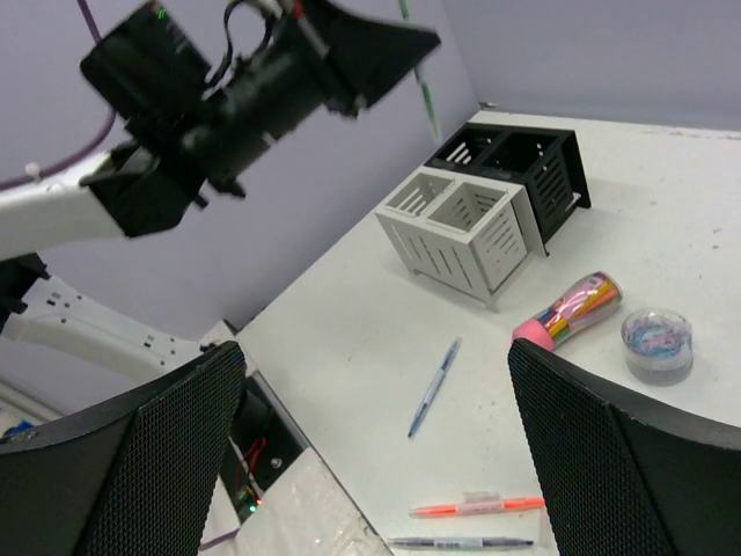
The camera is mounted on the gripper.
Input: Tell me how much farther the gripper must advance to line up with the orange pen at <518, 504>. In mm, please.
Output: about 33 millimeters
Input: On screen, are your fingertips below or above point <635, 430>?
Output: above
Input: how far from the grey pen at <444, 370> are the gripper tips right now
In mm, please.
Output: about 443 millimeters
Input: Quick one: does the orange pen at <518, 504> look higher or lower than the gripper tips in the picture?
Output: lower
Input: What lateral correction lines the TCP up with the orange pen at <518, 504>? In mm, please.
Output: 132 millimeters to the right
